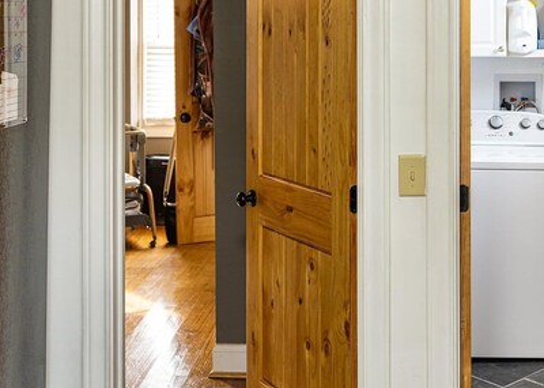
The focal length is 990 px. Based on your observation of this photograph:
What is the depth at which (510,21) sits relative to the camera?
4.76 metres

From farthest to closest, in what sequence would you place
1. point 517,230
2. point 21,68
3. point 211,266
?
1. point 211,266
2. point 517,230
3. point 21,68

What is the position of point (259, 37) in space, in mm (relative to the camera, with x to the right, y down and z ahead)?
(-47, -575, 3629)

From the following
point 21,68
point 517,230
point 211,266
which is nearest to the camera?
point 21,68

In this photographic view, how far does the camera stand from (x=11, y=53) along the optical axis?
8.42ft

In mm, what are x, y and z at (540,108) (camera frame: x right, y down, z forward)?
(1384, -441, 5032)

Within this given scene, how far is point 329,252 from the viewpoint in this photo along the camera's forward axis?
318cm

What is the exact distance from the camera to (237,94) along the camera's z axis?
14.2ft

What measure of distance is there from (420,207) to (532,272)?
178 cm

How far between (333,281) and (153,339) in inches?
81.6

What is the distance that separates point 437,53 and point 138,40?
5540mm

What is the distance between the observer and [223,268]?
4417mm

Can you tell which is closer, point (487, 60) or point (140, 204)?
point (487, 60)

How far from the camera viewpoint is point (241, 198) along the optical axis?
3712 millimetres

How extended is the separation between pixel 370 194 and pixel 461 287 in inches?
15.8

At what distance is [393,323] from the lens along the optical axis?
9.50 ft

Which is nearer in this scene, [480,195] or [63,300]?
[63,300]

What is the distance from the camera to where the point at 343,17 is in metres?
3.00

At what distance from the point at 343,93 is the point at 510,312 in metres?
1.90

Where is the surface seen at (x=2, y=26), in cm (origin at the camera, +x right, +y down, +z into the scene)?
(-68, -42, 250)

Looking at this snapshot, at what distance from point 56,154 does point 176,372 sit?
73.5 inches

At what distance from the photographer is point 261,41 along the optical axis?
361cm

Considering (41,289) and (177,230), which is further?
(177,230)
